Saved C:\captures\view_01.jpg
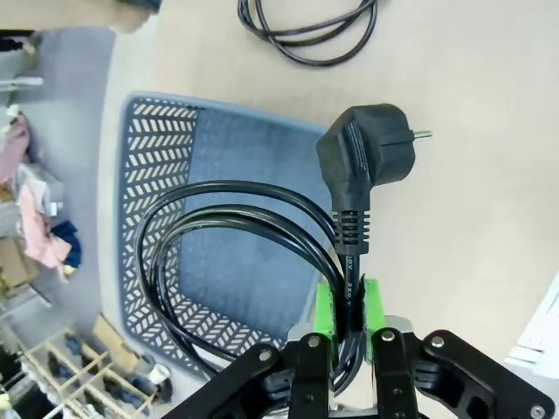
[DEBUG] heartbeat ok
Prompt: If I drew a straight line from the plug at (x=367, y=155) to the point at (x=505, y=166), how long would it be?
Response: 256 mm

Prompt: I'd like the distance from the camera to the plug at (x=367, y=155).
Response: 123 mm

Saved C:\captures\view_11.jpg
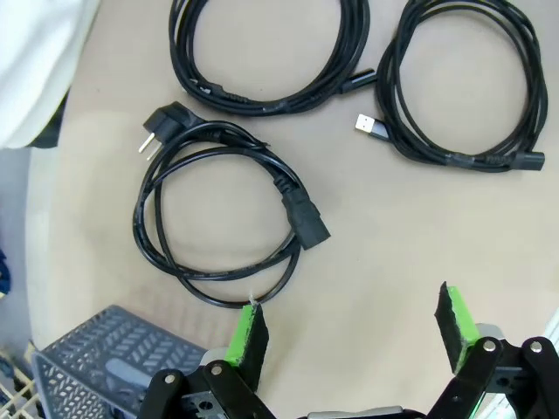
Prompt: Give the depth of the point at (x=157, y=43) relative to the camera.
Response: 253 mm

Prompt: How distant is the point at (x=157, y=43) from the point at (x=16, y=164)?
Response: 1952 mm

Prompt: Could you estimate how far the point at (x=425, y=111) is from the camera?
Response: 234 mm

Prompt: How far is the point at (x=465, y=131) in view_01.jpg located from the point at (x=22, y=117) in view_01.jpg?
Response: 3179 mm

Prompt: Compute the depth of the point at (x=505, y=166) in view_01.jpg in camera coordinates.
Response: 277 mm

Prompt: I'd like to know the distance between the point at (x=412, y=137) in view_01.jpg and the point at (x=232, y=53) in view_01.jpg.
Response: 296 mm

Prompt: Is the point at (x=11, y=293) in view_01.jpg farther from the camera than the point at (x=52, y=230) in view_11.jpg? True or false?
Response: true

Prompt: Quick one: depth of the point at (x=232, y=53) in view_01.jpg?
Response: 346 mm

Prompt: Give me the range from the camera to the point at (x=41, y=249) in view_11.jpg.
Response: 1508 mm

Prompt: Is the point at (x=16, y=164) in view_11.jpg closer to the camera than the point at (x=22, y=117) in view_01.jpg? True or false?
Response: true

